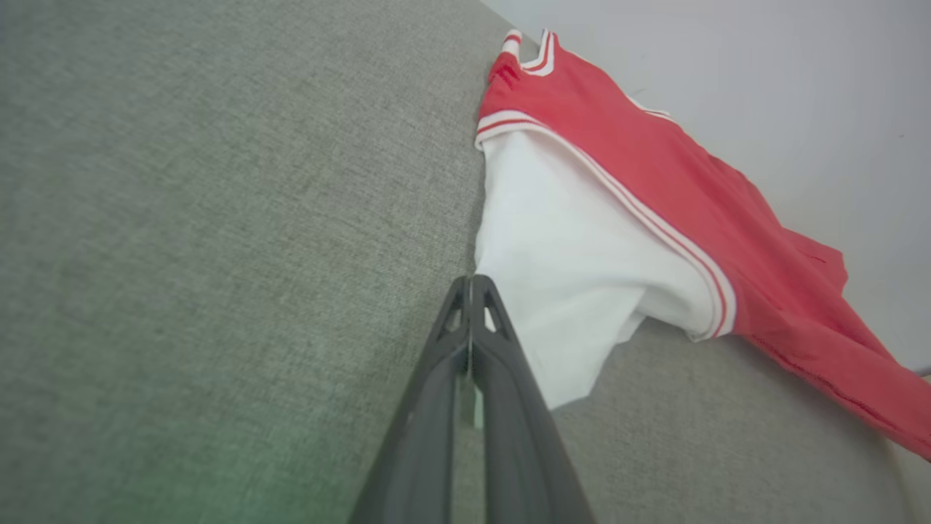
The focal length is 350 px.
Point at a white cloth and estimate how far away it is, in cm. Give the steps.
Location: (586, 275)
Opposite edges: (512, 131), (624, 340)
Span in the image = sqrt((624 - 512)^2 + (340 - 131)^2) = 237 px
Actual span: about 10.3 cm
Distance from the camera = focal length * actual span / span in the image = 350 * 10.3 / 237 = 15.2 cm
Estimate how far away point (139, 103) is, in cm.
9.6
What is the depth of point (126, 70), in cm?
9.8
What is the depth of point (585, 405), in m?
0.127
